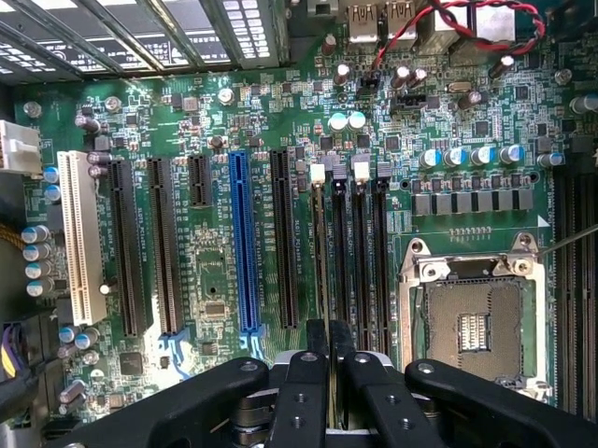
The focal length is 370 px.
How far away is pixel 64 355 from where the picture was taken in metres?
0.183

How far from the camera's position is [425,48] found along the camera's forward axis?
177 mm

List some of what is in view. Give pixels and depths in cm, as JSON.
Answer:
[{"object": "ram", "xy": [320, 252], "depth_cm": 18.9}, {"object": "motherboard", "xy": [216, 253], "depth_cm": 19.4}, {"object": "empty processor socket", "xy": [472, 326], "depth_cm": 19.2}]

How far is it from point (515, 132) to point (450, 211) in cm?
5.4

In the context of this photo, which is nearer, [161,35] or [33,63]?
[33,63]

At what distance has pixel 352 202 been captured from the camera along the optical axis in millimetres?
187

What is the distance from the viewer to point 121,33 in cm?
14.6

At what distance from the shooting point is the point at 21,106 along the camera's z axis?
19.0 centimetres

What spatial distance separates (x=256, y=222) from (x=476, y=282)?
11.8 centimetres

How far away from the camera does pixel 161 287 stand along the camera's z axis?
0.186 metres

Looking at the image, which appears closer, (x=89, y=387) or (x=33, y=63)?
(x=33, y=63)

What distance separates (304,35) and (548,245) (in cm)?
16.6

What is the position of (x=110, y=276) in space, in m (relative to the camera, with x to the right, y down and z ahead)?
(-0.100, 0.026, 0.195)

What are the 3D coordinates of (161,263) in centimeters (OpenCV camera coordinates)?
(-7.0, 1.8, 18.6)

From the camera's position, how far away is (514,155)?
181 mm

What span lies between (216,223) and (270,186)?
0.113 ft

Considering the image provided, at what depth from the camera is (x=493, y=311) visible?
0.629 feet
